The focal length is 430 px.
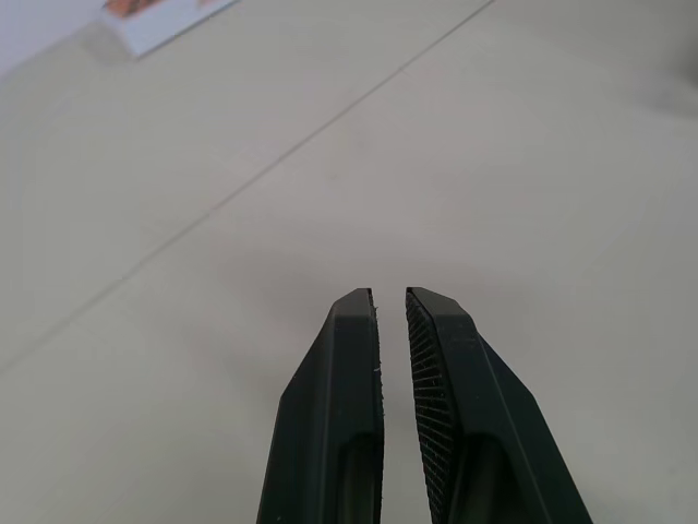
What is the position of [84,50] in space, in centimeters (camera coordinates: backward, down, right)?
(-39.4, -19.8, -24.6)

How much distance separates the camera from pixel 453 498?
0.064 m

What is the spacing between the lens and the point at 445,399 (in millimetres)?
64

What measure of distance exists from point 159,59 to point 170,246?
0.692 ft

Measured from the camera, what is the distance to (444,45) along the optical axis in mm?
297

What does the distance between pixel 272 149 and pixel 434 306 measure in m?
0.219

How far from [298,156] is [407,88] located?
8.7cm

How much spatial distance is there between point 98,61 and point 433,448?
0.442m

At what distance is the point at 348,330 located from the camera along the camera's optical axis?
0.237ft

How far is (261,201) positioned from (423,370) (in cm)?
19.2

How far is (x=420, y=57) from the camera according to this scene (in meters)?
0.295

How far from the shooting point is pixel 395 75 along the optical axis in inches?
11.44

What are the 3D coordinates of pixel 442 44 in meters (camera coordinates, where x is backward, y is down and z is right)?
(-0.298, -0.154, 0.065)

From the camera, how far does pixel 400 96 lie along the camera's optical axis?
0.280 metres

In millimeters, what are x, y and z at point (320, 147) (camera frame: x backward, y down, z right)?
(-267, -72, -18)

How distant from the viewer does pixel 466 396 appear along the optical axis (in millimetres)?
62

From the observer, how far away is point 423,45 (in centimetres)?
30.0
